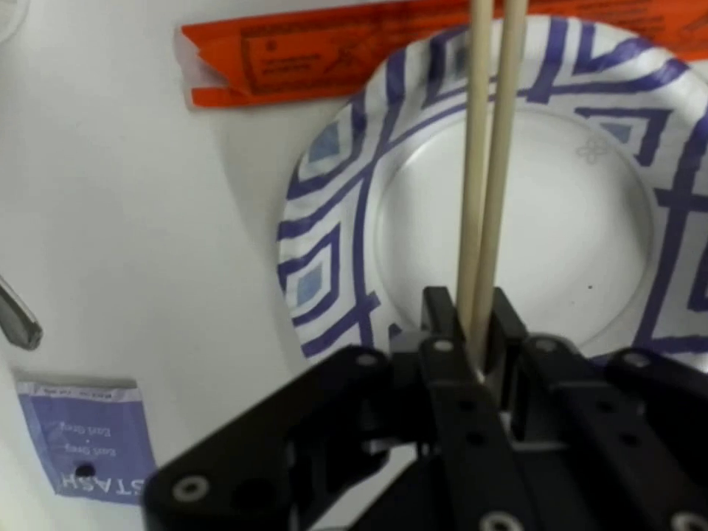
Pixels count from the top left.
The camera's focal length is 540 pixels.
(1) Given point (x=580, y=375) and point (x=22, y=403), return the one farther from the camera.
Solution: Point (x=22, y=403)
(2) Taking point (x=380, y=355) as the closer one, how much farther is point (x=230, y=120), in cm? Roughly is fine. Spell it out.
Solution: Eight centimetres
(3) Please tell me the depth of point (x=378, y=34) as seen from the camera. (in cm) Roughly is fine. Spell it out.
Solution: Seventeen centimetres
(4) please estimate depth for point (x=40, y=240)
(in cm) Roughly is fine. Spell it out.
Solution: Twenty-four centimetres
